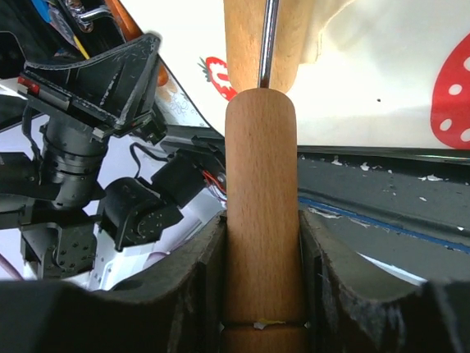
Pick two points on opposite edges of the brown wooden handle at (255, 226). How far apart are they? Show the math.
Real span: about 2.5 cm
Opposite edges: (227, 226), (298, 226)
Span in the image = 298 - 227 = 71 px
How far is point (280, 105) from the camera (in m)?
0.138
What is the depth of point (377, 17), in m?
0.158
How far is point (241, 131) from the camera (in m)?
0.134
